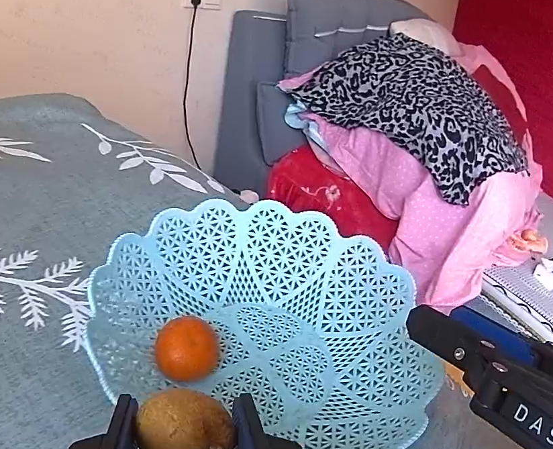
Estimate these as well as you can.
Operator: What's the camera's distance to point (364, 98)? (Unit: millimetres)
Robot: about 1491 mm
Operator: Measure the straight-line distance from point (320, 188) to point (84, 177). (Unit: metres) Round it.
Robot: about 1.15 m
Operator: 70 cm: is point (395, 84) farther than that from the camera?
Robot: yep
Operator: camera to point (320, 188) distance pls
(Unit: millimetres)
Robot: about 1490 mm
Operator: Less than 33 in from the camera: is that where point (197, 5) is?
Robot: nope
